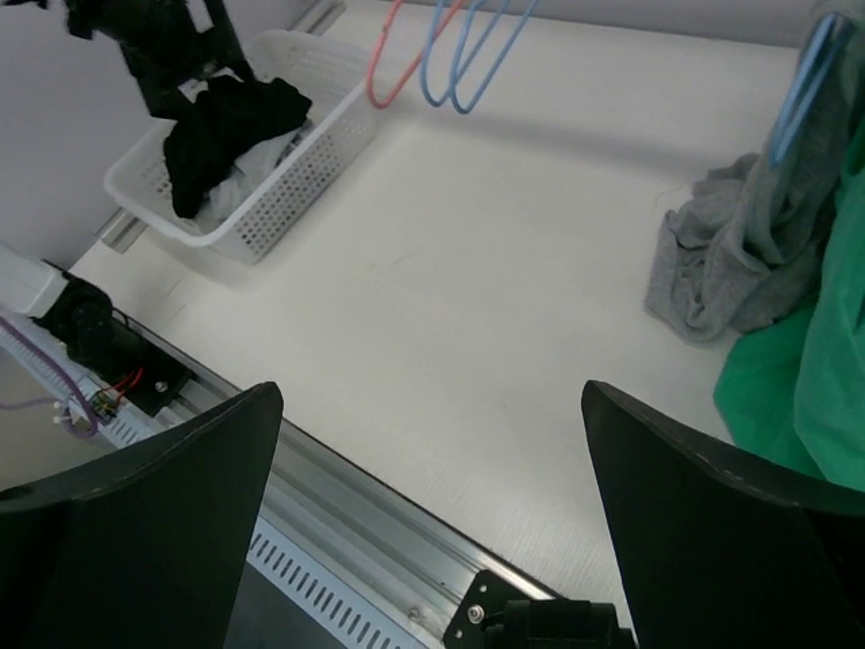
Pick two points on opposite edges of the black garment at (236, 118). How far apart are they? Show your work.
Physical size ~ 19.3 cm
Opposite edges: (169, 175), (282, 80)
Apparent size = sqrt((282 - 169)**2 + (175 - 80)**2) = 148 px
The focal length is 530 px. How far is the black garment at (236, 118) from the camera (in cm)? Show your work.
Depth = focal length * physical size / apparent size = 530 * 19.3 / 148 = 69.1 cm
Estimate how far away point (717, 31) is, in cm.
71.0
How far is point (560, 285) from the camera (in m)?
0.574
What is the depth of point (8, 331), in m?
0.753
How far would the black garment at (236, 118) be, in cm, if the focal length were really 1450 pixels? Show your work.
Depth = focal length * physical size / apparent size = 1450 * 19.3 / 148 = 189.1 cm
